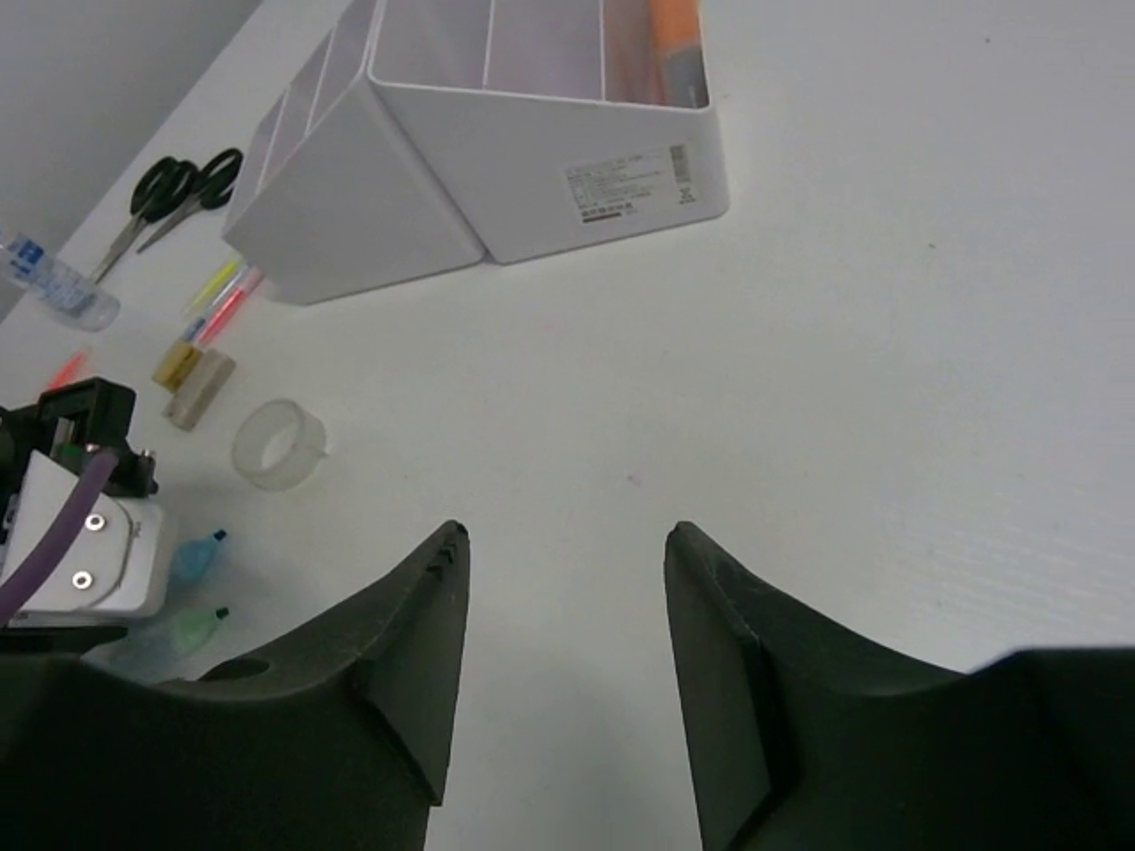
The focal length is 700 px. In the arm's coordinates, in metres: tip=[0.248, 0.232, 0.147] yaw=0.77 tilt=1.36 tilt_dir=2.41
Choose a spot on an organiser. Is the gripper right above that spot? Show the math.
Organiser: at (447, 132)
Going straight down, the gripper lands at: (701, 670)
Offset right in the image ≈ -0.079 m
Offset up in the image ≈ 0.232 m
Image right, in the arm's axes = (cos(yaw), sin(yaw)) = (cos(0.77), sin(0.77)) = (0.718, 0.696)
Image up, in the arm's axes = (-sin(yaw), cos(yaw)) = (-0.696, 0.718)
Move = offset right × image right + offset up × image up = -0.079 × (0.718, 0.696) + 0.232 × (-0.696, 0.718) = (-0.218, 0.112) m
New position = tip + move = (0.248, 0.232) + (-0.218, 0.112) = (0.030, 0.344) m
Distance to move = √((-0.218)² + 0.112²) = 0.245 m
Lined up (within 0.02 m)? 0.245 ≥ 0.02, so no
